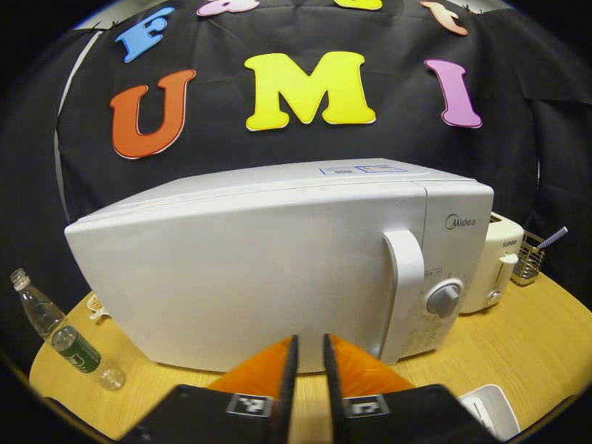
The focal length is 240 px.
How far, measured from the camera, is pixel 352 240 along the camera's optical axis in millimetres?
154

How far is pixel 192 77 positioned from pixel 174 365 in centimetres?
74.1

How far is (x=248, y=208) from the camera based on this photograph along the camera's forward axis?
0.471 feet

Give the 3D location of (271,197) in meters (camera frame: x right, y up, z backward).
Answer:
(-0.016, 0.018, -0.148)

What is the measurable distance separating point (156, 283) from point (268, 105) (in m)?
0.547

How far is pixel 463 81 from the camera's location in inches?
18.61

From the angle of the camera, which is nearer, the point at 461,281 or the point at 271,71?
the point at 461,281

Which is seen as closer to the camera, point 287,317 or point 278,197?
point 278,197

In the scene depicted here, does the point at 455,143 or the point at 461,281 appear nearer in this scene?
the point at 461,281

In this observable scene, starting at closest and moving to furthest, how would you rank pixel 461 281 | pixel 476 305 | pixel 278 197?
1. pixel 278 197
2. pixel 461 281
3. pixel 476 305

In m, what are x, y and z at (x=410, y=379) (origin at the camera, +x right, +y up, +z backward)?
(0.131, -0.212, -0.191)

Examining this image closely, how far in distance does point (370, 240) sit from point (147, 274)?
179mm

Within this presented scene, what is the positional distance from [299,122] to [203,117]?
25.8 centimetres

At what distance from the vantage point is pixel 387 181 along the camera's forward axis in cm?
16.8

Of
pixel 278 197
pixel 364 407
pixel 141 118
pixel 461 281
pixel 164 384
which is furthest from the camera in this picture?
pixel 141 118

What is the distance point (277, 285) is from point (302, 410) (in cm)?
17.8

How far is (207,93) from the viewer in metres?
0.509

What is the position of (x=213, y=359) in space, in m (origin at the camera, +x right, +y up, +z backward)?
(-0.097, -0.173, -0.208)

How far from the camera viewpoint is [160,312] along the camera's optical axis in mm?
178

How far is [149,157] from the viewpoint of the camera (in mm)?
535

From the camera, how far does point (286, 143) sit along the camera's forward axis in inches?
22.27

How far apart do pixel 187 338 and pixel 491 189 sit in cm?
32.7

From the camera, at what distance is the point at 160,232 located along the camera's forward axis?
147 mm
